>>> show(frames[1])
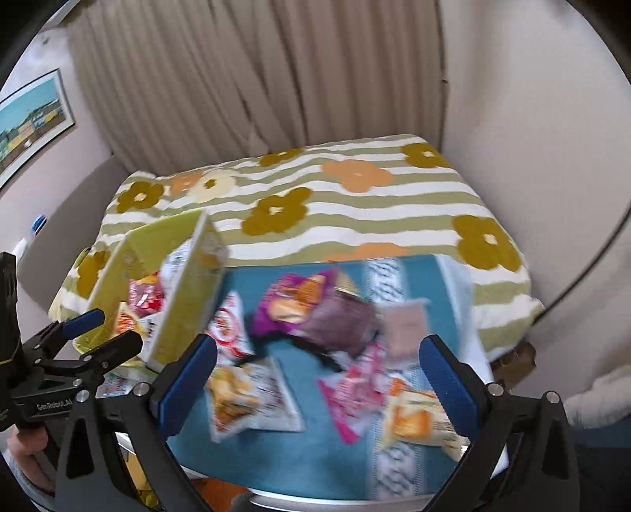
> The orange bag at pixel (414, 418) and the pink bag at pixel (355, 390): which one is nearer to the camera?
I'd say the orange bag.
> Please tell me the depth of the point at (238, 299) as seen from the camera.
I'd estimate 34.3 cm.
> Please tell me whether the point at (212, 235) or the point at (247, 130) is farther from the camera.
The point at (247, 130) is farther.
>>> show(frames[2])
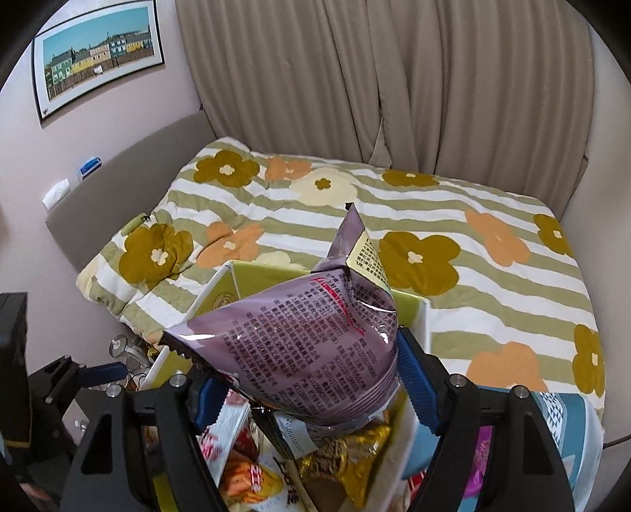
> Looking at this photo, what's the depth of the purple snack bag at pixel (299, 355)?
8.0 cm.
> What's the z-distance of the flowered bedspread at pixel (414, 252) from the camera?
Somewhere near 66.9 cm.
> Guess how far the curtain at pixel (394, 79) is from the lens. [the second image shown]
Roughly 78.3 cm from the viewpoint.
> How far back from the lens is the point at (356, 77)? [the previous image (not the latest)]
Roughly 101.2 cm from the viewpoint.
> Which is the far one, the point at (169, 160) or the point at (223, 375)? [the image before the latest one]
The point at (169, 160) is further away.
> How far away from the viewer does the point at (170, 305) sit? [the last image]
Roughly 63.5 cm from the viewpoint.
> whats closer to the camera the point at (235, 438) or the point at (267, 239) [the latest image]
Should be the point at (235, 438).
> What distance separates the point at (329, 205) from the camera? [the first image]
79.6 cm or so.
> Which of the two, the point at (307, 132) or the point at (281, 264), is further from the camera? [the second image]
The point at (307, 132) is further.
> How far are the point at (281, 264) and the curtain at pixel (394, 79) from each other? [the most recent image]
Straight line: 94.5 cm.
